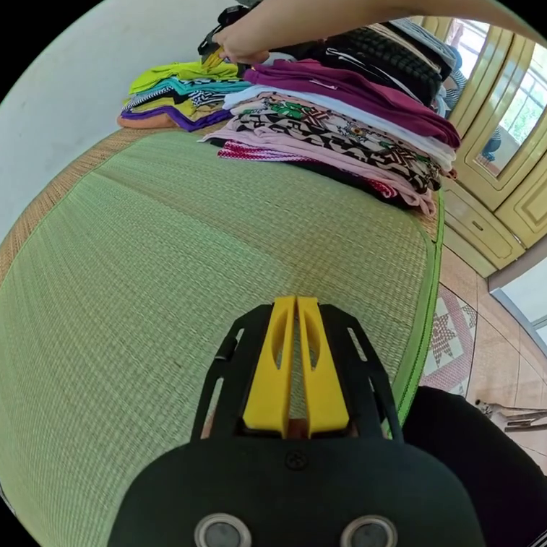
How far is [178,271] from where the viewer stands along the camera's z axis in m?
0.154

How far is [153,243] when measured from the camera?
0.169 meters

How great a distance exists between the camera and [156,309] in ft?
0.447

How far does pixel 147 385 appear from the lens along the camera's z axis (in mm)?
112

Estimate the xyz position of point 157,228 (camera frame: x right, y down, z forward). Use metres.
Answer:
(-0.111, -0.045, 0.179)

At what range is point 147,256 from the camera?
0.531 feet

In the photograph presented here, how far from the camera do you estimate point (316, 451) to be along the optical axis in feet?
0.134

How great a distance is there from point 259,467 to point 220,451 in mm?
12

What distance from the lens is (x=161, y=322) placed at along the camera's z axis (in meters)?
0.132

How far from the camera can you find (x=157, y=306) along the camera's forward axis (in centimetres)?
13.7

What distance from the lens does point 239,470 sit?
38mm

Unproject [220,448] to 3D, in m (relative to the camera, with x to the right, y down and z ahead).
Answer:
(-0.017, 0.049, 0.044)

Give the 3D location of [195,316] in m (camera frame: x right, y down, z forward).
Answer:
(-0.056, 0.028, 0.137)

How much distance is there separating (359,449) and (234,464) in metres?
0.036
